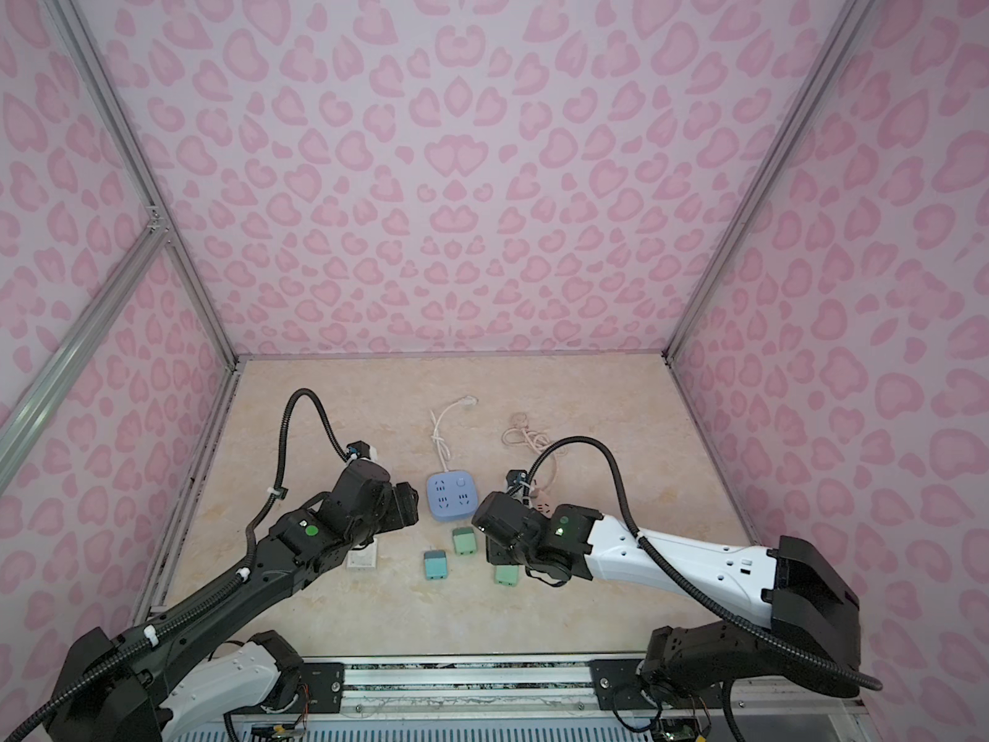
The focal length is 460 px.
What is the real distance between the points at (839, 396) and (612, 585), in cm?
58.2
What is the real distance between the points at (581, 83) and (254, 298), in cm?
81.7
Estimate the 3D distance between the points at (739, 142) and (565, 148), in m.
0.321
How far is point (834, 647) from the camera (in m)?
0.411
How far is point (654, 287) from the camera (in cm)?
111.2
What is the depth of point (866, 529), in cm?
73.1
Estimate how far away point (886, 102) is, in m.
0.684
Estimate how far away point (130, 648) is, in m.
0.423
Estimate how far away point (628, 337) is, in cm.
123.5
